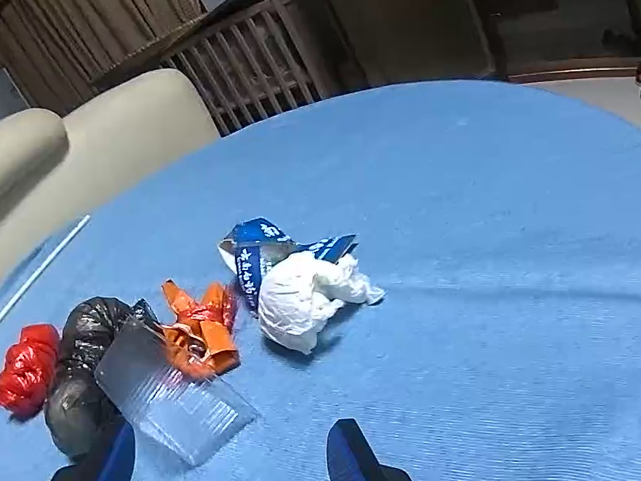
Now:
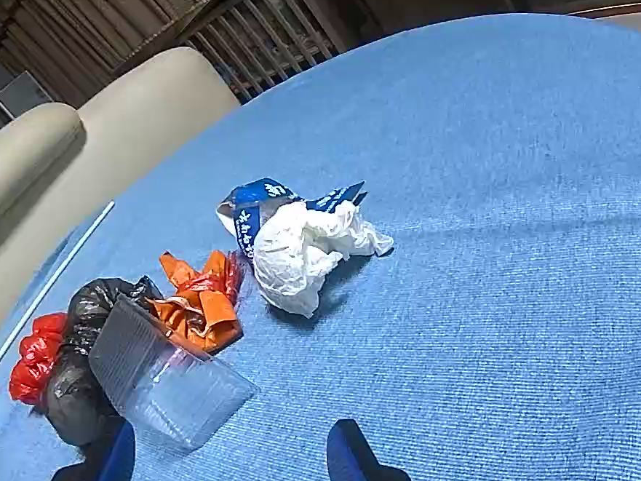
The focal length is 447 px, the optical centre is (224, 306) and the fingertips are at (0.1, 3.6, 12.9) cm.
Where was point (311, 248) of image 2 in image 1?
[317, 294]
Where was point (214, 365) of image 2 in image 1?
[215, 390]
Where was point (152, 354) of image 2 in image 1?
[159, 376]
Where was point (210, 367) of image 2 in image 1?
[212, 391]
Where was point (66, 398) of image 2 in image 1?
[72, 411]
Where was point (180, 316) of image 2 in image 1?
[183, 342]
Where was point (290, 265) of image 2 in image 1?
[298, 308]
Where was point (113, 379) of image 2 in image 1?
[122, 396]
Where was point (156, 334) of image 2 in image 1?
[166, 357]
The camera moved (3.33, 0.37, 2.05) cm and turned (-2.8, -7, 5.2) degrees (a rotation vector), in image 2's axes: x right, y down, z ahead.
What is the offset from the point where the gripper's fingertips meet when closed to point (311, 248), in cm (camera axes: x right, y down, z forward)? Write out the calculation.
In image 1: (317, 294)
Lens distortion: small
With the camera's turn undone = (317, 294) rotated by (2.8, 7, -5.2) degrees = (374, 260)
Shift in x = 374 - 311 = 63 px
Pixels from centre = 374 - 224 = 150 px
Depth = (focal length × move right - pixels from centre × move ahead) / shift = (447 × 3.33 - 150 × 2.05) / 63 = (1488.51 - 307.5) / 63 = 1181.01 / 63 = 18.7 cm
Right of the camera = (x - centre x) × depth / focal length = (311 - 224) × 18.7 / 447 = 3.6 cm
Down from the camera = (y - centre y) × depth / focal length = (248 - 306) × 18.7 / 447 = -2.4 cm
Offset = (right, down, depth) - fingertips = (3.6, -2.4, 18.7) - (0.1, 3.6, 12.9) = (3.5, -6.0, 5.8) cm
Would the fingertips close on that exact spot? no
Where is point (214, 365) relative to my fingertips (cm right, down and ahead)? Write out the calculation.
In image 1: (215, 390)
Lens distortion: small
With the camera's turn undone = (215, 390) rotated by (2.8, 7, -5.2) degrees = (276, 366)
Shift in x = 276 - 214 = 62 px
Pixels from centre = 276 - 224 = 52 px
Depth = (focal length × move right - pixels from centre × move ahead) / shift = (447 × 3.33 - 52 × 2.05) / 62 = (1488.51 - 106.6) / 62 = 1381.91 / 62 = 22.3 cm
Right of the camera = (x - centre x) × depth / focal length = (214 - 224) × 22.3 / 447 = -0.5 cm
Down from the camera = (y - centre y) × depth / focal length = (365 - 306) × 22.3 / 447 = 2.9 cm
Offset = (right, down, depth) - fingertips = (-0.5, 2.9, 22.3) - (0.1, 3.6, 12.9) = (-0.6, -0.7, 9.4) cm
Would the fingertips close on that exact spot? no
